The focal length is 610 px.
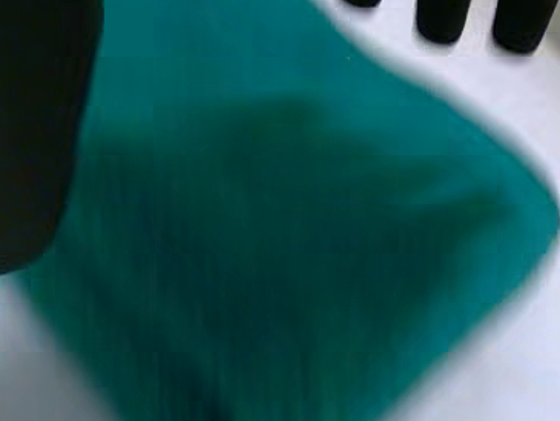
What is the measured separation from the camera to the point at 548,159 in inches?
14.29

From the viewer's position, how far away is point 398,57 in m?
0.35

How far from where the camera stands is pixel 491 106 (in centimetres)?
37.3

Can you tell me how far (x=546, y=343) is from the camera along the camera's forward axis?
22.8 cm

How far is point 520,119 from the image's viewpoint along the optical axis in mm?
385

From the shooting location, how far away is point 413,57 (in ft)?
1.18
